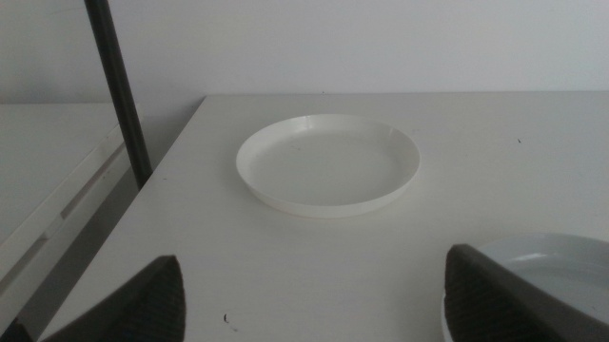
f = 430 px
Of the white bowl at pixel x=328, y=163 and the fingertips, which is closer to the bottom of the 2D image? the fingertips
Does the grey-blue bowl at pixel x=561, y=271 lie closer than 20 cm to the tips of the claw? no
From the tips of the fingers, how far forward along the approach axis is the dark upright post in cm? about 32.7 cm
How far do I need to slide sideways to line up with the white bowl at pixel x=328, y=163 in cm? 2.3 cm to the right
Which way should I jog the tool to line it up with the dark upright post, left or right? left
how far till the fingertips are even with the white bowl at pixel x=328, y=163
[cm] about 34.6 cm
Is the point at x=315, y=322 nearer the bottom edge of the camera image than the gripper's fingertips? yes
